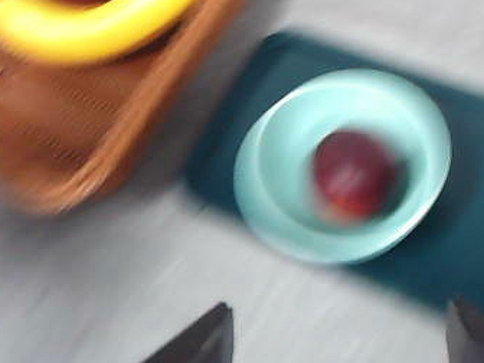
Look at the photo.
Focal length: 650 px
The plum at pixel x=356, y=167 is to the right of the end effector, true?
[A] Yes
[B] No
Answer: A
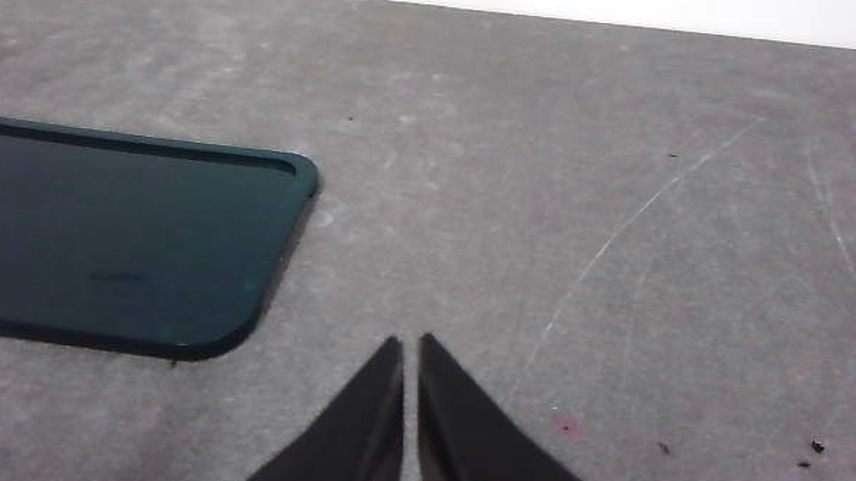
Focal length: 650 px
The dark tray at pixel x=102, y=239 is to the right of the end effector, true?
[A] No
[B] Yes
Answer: A
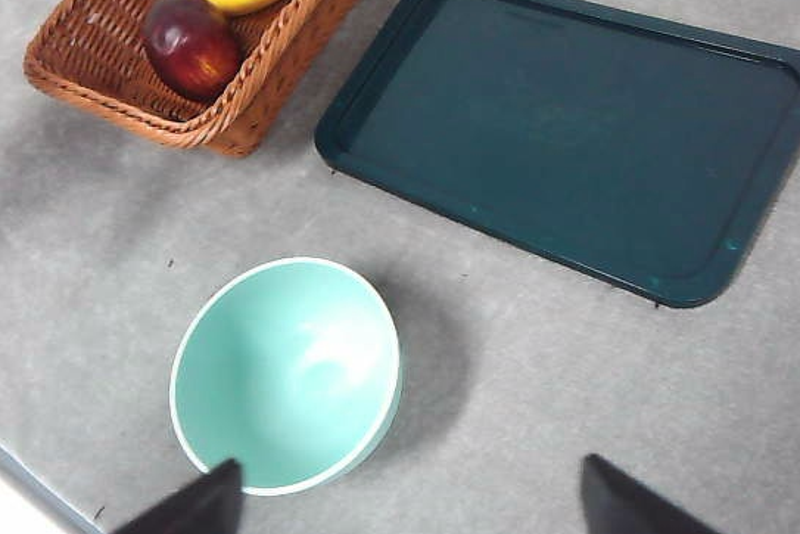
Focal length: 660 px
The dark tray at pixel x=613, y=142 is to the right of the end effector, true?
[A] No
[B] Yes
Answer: B
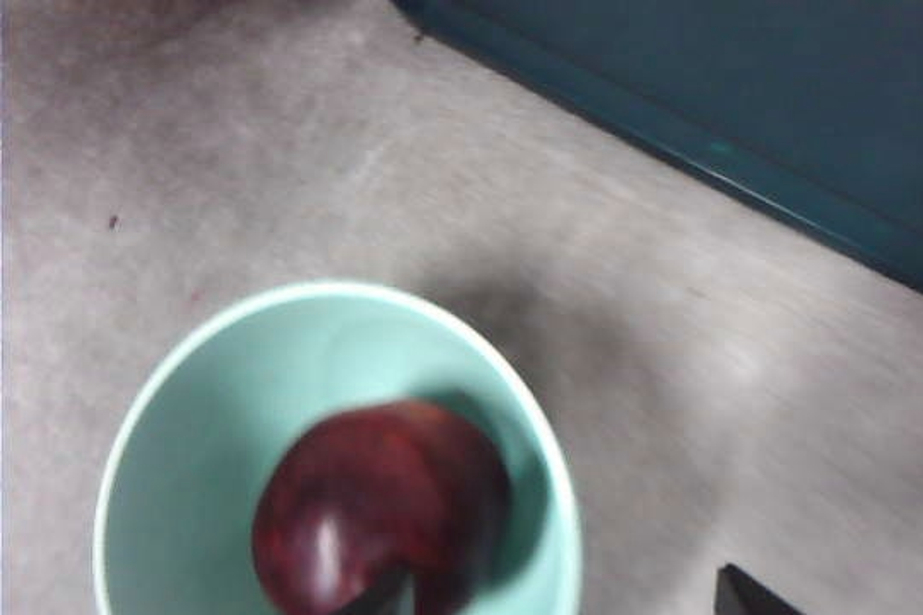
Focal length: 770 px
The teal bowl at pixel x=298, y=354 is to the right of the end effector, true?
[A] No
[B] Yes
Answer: A
